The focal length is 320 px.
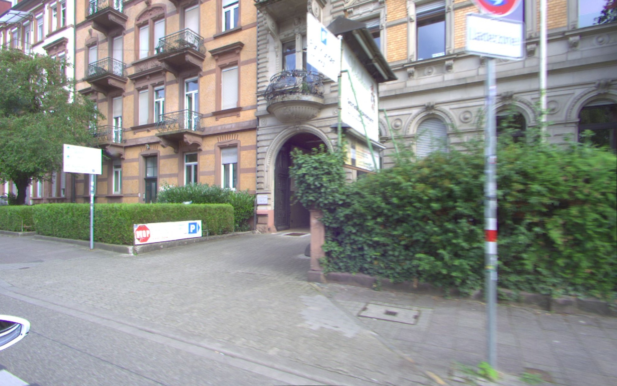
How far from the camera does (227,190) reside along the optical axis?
14.0 meters

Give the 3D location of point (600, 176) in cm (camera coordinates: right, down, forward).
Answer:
(358, -27, 388)

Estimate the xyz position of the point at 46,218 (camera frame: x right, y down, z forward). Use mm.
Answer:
(-9636, 702, 11579)

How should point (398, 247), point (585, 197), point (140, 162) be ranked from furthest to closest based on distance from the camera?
point (140, 162) → point (398, 247) → point (585, 197)

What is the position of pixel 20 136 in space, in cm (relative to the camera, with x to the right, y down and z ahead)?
(-1278, -265, 1400)

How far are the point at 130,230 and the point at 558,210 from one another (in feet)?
31.4

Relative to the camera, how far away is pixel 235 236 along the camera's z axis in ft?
40.5

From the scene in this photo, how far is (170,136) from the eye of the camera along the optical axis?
15.6 metres

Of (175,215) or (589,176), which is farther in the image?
(175,215)

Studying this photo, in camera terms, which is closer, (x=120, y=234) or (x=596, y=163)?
(x=596, y=163)

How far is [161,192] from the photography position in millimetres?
15106

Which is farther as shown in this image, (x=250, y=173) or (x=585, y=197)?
(x=250, y=173)

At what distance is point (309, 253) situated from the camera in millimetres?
7998

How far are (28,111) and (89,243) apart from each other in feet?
37.4

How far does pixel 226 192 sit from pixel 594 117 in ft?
45.9

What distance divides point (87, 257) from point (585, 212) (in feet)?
34.3

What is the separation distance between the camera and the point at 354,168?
649 cm

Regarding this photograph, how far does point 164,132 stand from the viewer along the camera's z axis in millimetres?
16902

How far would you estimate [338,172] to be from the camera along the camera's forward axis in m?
5.52

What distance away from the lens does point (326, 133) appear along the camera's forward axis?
12.2 m

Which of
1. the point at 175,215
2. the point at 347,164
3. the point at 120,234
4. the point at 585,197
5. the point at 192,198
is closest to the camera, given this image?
the point at 585,197

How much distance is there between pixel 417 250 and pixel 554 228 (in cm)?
174

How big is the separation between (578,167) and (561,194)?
386mm
